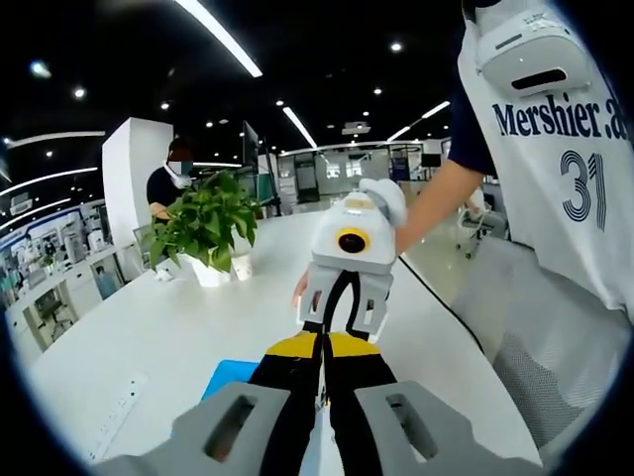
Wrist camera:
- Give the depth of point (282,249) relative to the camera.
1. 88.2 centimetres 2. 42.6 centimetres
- 1
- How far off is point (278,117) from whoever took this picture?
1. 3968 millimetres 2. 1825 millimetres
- 1
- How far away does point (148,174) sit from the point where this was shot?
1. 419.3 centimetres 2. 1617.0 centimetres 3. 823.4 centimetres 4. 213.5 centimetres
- 4
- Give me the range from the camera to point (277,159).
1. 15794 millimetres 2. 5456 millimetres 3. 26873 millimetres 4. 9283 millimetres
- 2
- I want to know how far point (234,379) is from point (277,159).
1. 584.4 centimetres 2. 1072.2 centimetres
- 1
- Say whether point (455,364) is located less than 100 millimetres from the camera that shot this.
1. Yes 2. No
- 2
